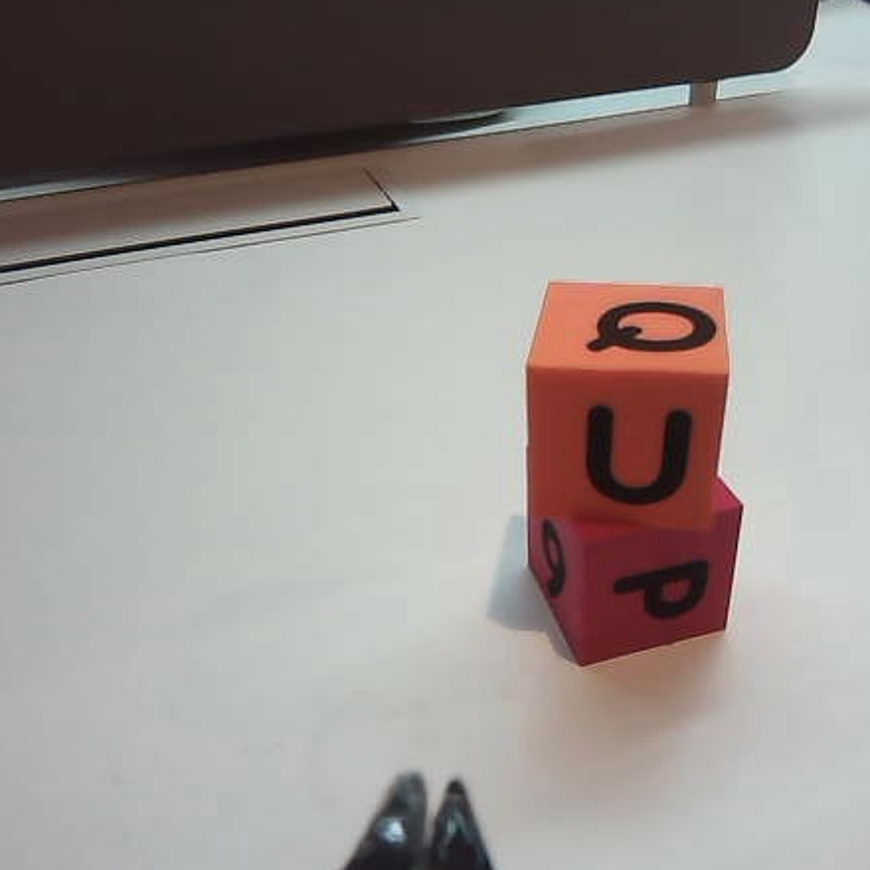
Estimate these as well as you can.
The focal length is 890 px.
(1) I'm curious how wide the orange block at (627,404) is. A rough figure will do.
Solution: Around 5 cm across.
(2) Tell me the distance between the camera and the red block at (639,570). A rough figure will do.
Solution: Around 26 cm.
